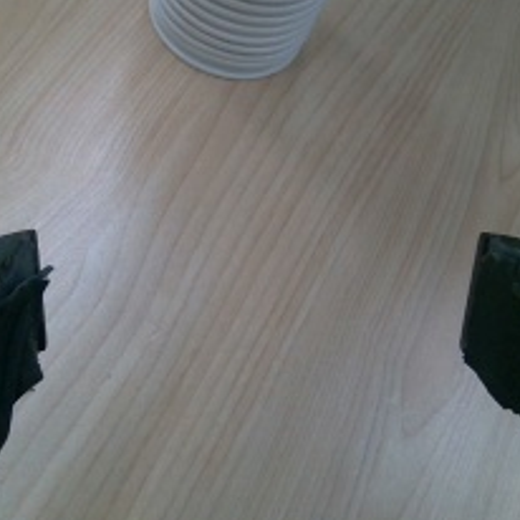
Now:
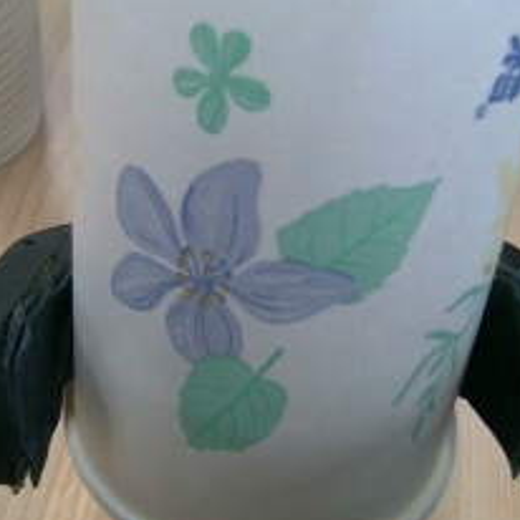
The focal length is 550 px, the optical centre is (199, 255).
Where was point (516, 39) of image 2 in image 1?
out of view
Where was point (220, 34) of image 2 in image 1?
out of view
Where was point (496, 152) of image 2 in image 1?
out of view
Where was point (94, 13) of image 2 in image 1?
out of view
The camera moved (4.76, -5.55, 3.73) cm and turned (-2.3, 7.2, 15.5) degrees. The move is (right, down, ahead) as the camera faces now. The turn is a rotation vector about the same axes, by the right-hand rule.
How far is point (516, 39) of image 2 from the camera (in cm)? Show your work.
Match in image 1: out of view, so can't triangulate
Depth by eye ≈ 5.0 cm
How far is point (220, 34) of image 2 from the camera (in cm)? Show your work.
Match in image 1: out of view, so can't triangulate
Depth by eye ≈ 5.0 cm
